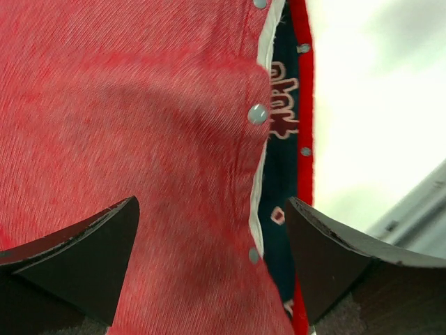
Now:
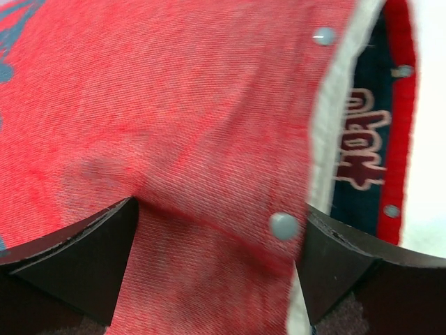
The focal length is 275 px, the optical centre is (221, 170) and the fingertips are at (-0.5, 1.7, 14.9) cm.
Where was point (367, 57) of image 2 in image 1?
[280, 37]
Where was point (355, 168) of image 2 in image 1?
[278, 123]
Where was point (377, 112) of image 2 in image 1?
[289, 79]
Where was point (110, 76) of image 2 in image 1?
[95, 13]
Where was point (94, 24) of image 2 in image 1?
out of view
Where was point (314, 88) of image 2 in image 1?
[257, 38]
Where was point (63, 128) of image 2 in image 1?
[52, 56]
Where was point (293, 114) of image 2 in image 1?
[246, 52]
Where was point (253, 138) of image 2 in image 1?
[223, 64]
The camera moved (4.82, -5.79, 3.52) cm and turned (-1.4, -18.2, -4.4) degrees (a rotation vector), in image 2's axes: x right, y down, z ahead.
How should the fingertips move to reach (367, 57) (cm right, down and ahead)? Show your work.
Match in image 1: (280, 37)
Lens distortion: small
Corrected for the turn = (280, 37) rotated by (1.4, 18.2, 4.4) degrees = (396, 18)
Parallax in y = 18 − 57 = -39 px
Pixels from centre = 18 − 170 = -152 px
Depth = (focal length × move down − pixels from centre × move ahead) ÷ parallax = (275 × (-5.79) − (-152) × 3.52) ÷ (-39) = (-1592.25 − (-535.04)) ÷ (-39) = -1057.21 ÷ (-39) = 27.1 cm
Right of the camera ≈ 14.6 cm
Down from the camera ≈ -11.3 cm
Offset = (right, down, depth) − fingertips = (14.6, -11.3, 27.1) − (-0.5, 1.7, 14.9) = (15.1, -13.0, 12.2) cm
Would closing now pinch that exact spot? no
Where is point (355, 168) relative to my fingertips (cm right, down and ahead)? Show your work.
Match in image 1: (278, 123)
Lens distortion: small
Corrected for the turn = (278, 123) rotated by (1.4, 18.2, 4.4) degrees = (384, 118)
Parallax in y = 118 − 168 = -50 px
Pixels from centre = 118 − 170 = -52 px
Depth = (focal length × move down − pixels from centre × move ahead) ÷ parallax = (275 × (-5.79) − (-52) × 3.52) ÷ (-50) = (-1592.25 − (-183.04)) ÷ (-50) = -1409.21 ÷ (-50) = 28.2 cm
Right of the camera ≈ 13.9 cm
Down from the camera ≈ -0.2 cm
Offset = (right, down, depth) − fingertips = (13.9, -0.2, 28.2) − (-0.5, 1.7, 14.9) = (14.4, -1.9, 13.3) cm
Would closing now pinch that exact spot? no
